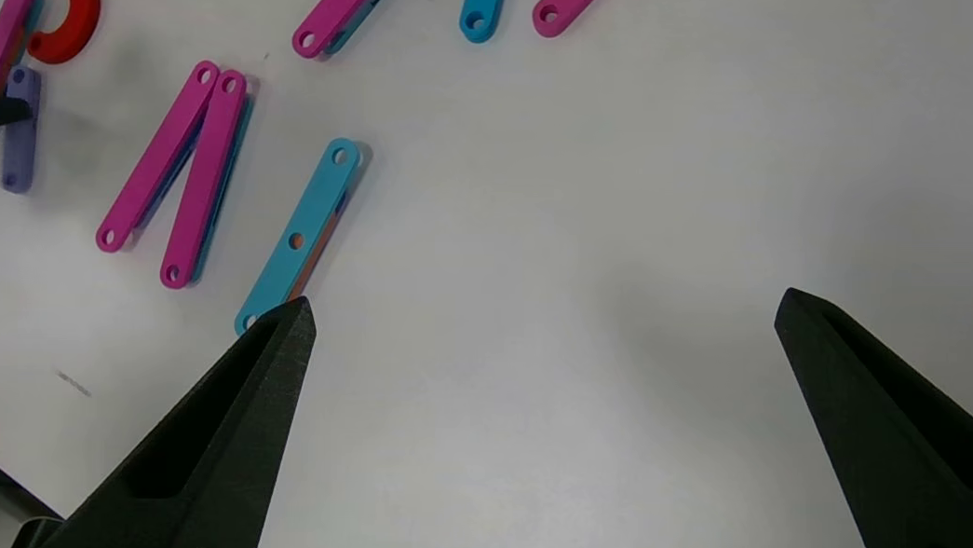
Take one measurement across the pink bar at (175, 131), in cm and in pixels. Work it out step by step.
Real size ≈ 12.8 cm
Edge pixels: (104, 251), (215, 65)
Size in the image = √((215 - 104)² + (251 - 65)²) = 217 px
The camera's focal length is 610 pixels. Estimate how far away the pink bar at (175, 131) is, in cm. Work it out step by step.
Depth = focal length × real size / size in the image = 610 × 12.8 / 217 = 36.0 cm
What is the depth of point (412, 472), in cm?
29.6
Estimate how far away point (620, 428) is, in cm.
26.9
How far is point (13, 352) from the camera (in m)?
0.389
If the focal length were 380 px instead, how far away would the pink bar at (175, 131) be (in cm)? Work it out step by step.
Depth = focal length × real size / size in the image = 380 × 12.8 / 217 = 22.4 cm
